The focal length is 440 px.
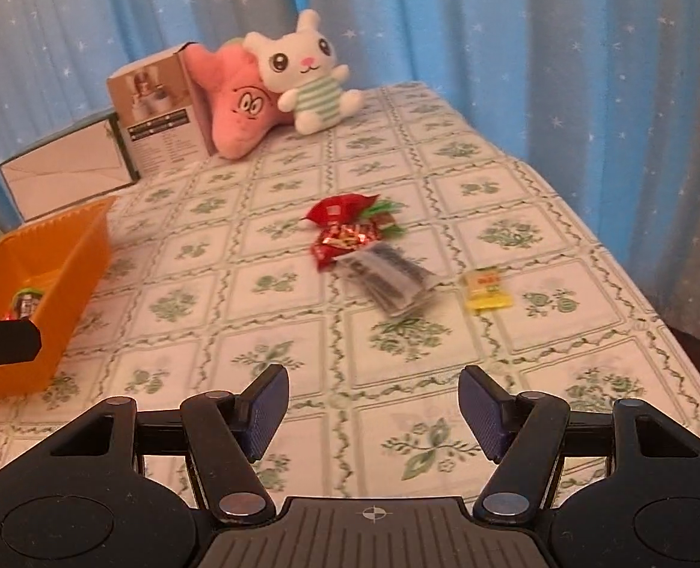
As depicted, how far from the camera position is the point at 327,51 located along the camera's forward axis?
0.601 meters

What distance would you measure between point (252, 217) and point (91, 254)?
0.612 ft

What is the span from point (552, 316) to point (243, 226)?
1.064 ft

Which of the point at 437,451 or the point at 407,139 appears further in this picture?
the point at 407,139

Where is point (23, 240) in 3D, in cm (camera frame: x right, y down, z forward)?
(-43.7, -5.2, 48.3)

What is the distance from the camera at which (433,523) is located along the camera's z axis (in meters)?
0.054

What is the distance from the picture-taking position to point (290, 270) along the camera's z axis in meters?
0.392

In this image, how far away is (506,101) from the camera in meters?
0.828

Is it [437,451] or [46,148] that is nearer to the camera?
[437,451]

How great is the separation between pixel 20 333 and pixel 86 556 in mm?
165

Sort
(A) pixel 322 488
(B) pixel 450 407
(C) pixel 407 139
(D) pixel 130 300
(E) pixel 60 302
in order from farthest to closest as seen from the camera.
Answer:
(C) pixel 407 139
(D) pixel 130 300
(E) pixel 60 302
(B) pixel 450 407
(A) pixel 322 488

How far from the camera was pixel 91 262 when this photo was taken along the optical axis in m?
0.428

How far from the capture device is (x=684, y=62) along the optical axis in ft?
2.182

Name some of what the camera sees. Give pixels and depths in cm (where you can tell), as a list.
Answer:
- orange tray (74, 248)
- red patterned packet (345, 239): 37.7 cm
- small yellow sweet (486, 290): 30.2 cm

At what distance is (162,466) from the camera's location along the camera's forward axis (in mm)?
253

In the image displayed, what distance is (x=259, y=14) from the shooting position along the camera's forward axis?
0.714 metres

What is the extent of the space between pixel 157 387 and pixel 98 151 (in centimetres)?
50.9

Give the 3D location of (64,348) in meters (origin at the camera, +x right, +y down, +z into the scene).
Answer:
(-0.277, 0.064, 0.369)
